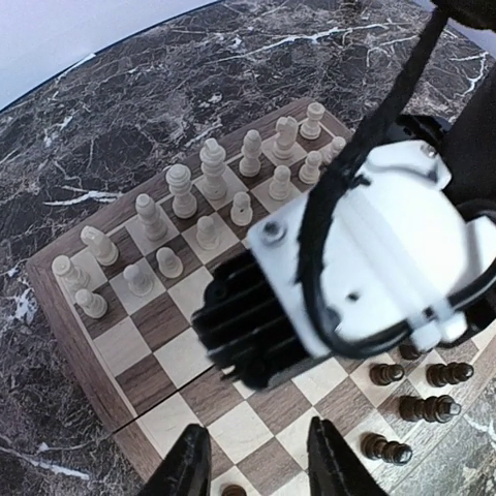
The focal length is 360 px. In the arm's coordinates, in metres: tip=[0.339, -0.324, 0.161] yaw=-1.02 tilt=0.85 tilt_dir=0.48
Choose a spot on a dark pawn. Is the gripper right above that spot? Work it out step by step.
Dark pawn: at (438, 408)
Going straight down, the gripper lands at: (244, 419)
Error right in the image ~ 0.105 m
Error up in the image ~ -0.002 m
Image right, in the arm's axes = (cos(yaw), sin(yaw)) = (cos(-1.02), sin(-1.02)) = (0.523, -0.852)
Image up, in the arm's axes = (-sin(yaw), cos(yaw)) = (0.852, 0.523)
Move = error right * image right + error up * image up = 0.105 * (0.523, -0.852) + (-0.002) * (0.852, 0.523) = (0.053, -0.091) m
Goal = tip + move = (0.339, -0.324) + (0.053, -0.091) = (0.392, -0.415) m
Length of the move = sqrt(0.053**2 + (-0.091)**2) = 0.105 m
Lined up (within 0.02 m)? 0.105 >= 0.02, so no
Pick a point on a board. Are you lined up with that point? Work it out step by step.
Board: at (149, 379)
Going straight down, the gripper lands at: (244, 419)
Error right in the image ~ -0.059 m
Error up in the image ~ 0.024 m
Image right, in the arm's axes = (cos(yaw), sin(yaw)) = (cos(-1.02), sin(-1.02)) = (0.523, -0.852)
Image up, in the arm's axes = (-sin(yaw), cos(yaw)) = (0.852, 0.523)
Move = error right * image right + error up * image up = -0.059 * (0.523, -0.852) + 0.024 * (0.852, 0.523) = (-0.010, 0.063) m
Goal = tip + move = (0.339, -0.324) + (-0.010, 0.063) = (0.329, -0.261) m
Length of the move = sqrt((-0.010)**2 + 0.063**2) = 0.064 m
Lined up (within 0.02 m)? 0.064 >= 0.02, so no
